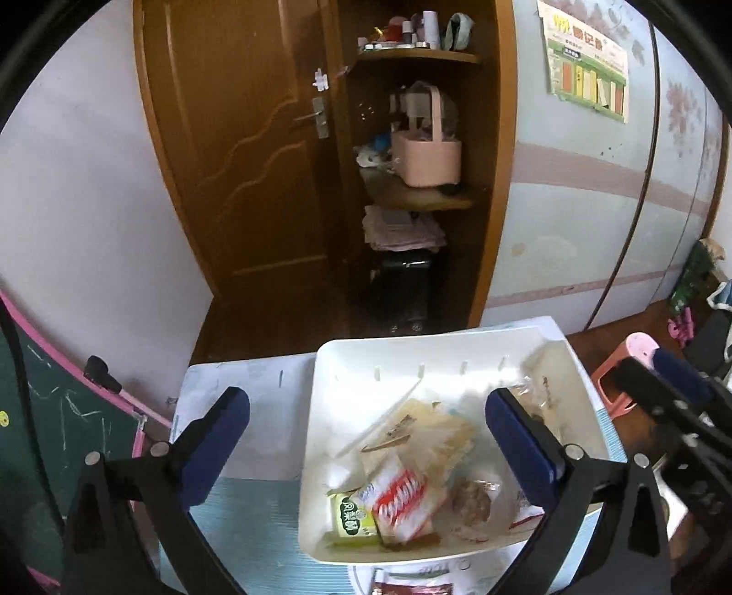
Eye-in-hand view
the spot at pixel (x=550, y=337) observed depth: 0.40 metres
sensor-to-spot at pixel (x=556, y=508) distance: 0.04 metres
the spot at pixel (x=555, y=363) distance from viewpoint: 0.31 metres
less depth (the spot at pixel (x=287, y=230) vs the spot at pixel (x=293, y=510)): the spot at pixel (x=293, y=510)
